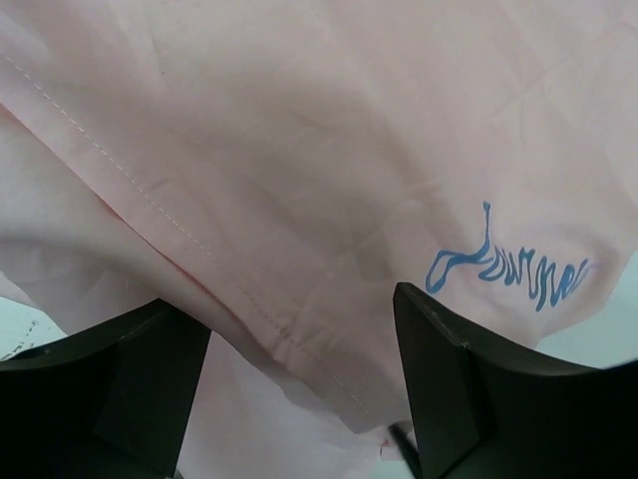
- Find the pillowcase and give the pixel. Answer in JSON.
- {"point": [329, 140]}
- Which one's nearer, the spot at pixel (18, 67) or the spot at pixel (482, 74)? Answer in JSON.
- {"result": "spot at pixel (18, 67)"}
